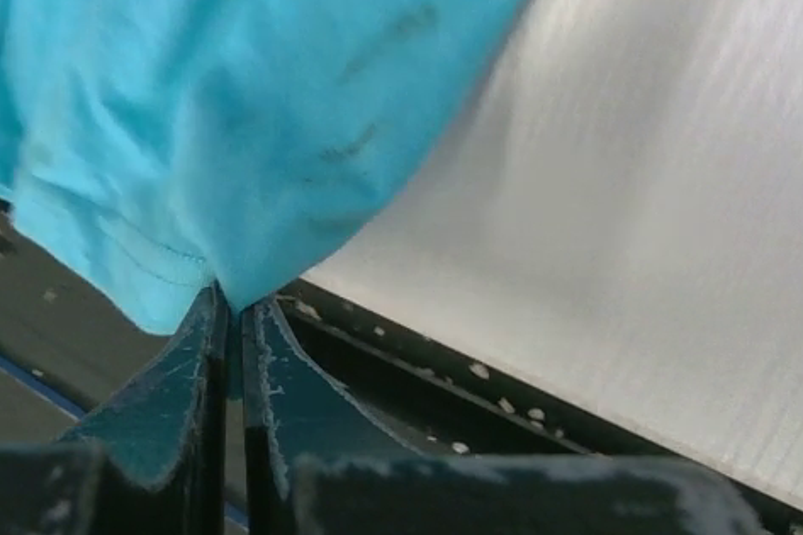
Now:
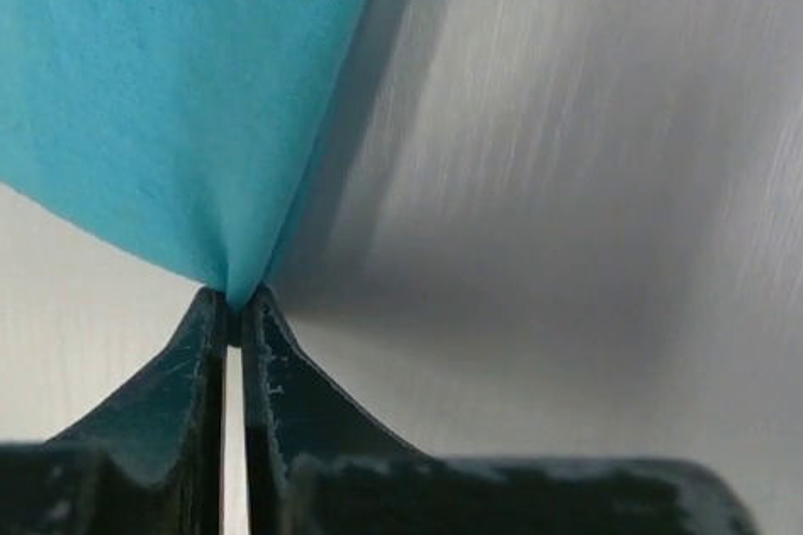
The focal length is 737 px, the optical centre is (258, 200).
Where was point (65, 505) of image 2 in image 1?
on the gripper
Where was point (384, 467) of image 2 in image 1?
on the gripper
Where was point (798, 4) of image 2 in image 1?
out of view
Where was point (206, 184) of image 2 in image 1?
moved
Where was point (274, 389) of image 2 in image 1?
on the gripper
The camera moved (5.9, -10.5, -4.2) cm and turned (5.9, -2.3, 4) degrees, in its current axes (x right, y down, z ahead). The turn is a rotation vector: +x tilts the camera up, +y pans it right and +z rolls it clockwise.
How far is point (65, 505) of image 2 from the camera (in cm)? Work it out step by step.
Match in image 1: it moves with the camera, so can't triangulate
Depth: about 3.3 cm
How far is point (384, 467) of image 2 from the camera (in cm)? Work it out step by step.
Match in image 1: it moves with the camera, so can't triangulate
Depth: about 3.4 cm
